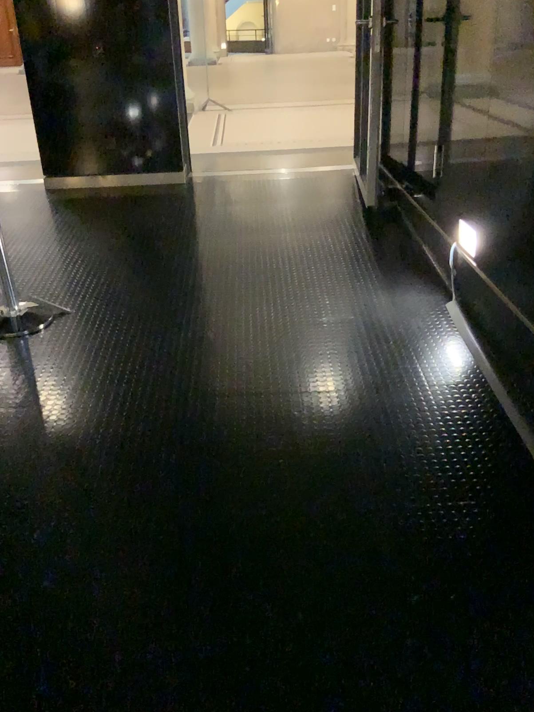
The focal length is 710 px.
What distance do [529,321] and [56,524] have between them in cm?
181

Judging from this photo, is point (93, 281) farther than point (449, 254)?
Yes

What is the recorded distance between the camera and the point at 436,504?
7.07 feet

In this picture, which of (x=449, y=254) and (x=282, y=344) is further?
(x=449, y=254)

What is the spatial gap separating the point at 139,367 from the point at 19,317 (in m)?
0.77

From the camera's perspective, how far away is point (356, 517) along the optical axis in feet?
6.93

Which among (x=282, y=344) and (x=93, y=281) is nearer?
(x=282, y=344)

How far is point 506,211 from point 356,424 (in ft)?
3.82

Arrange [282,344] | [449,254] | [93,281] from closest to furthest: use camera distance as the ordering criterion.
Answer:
1. [282,344]
2. [449,254]
3. [93,281]

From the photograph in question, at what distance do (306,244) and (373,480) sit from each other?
6.94ft

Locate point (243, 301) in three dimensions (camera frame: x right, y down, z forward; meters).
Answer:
(-0.12, -0.27, 3.45)

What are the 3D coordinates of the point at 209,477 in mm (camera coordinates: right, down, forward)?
(-187, 398, 2310)

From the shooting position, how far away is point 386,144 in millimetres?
4206

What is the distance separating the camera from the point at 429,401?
8.72 feet

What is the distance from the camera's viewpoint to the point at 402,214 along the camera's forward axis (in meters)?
4.15

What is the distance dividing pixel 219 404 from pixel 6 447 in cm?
78

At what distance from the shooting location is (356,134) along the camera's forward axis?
172 inches

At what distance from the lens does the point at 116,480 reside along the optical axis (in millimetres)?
2303

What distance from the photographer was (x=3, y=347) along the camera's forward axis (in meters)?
3.14

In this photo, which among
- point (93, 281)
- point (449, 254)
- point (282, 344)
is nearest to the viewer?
point (282, 344)

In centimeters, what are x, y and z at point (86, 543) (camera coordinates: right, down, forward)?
(-53, 55, 206)

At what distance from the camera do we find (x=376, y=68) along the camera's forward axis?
4092 millimetres

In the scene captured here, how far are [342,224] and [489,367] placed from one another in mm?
1811
